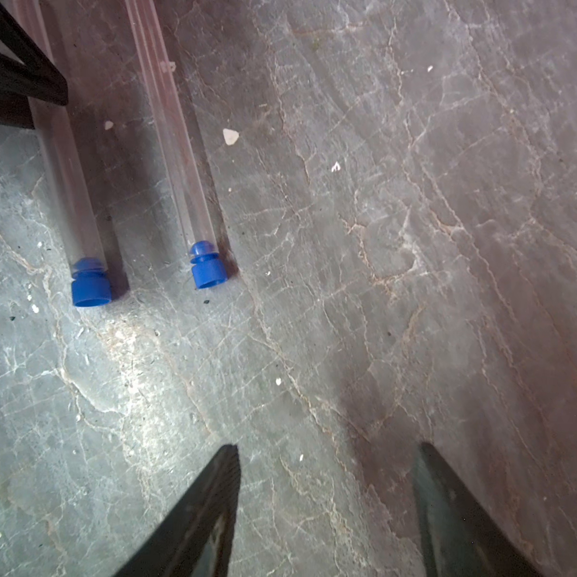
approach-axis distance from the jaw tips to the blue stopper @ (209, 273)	0.08 m
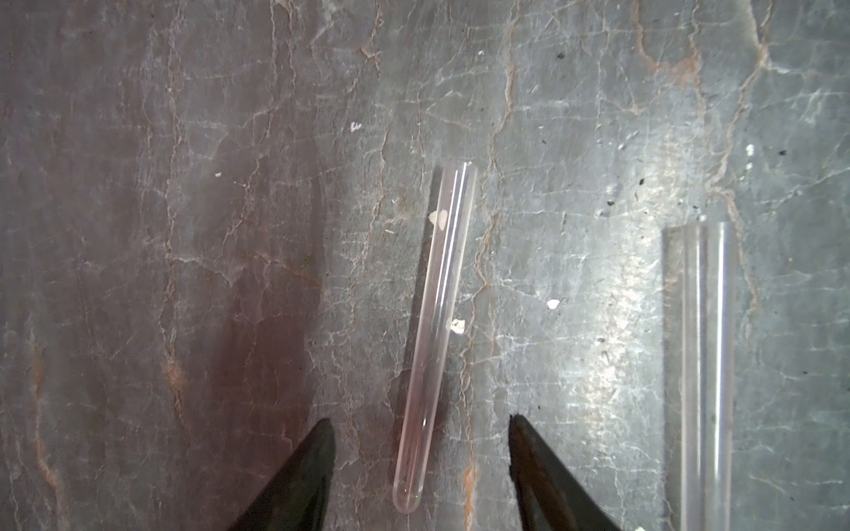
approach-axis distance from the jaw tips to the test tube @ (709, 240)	0.05 m
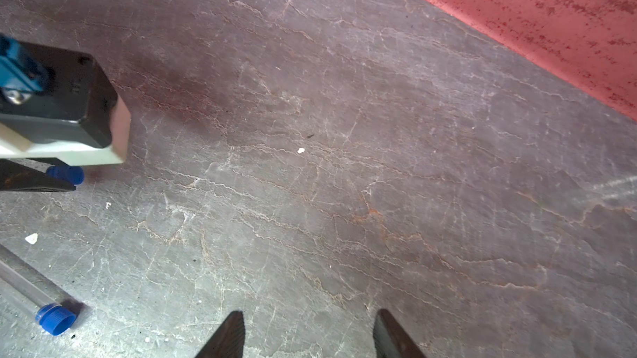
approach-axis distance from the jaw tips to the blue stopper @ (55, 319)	0.05 m
